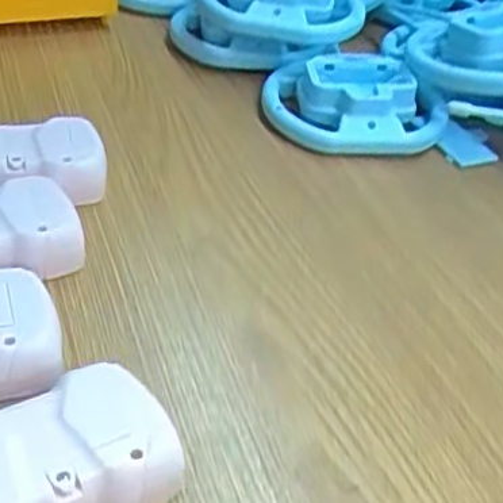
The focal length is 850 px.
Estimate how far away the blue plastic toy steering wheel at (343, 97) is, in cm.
50.5
